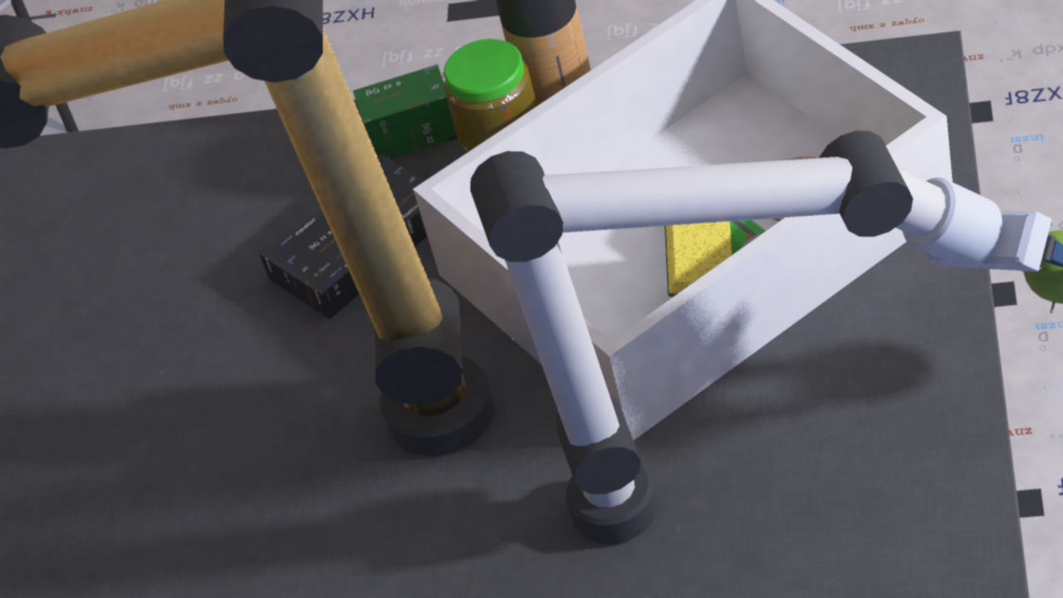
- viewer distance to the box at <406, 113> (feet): 8.6
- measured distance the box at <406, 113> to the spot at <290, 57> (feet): 2.0
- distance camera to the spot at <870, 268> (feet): 8.0
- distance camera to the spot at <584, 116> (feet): 8.2
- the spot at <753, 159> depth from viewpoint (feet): 8.4
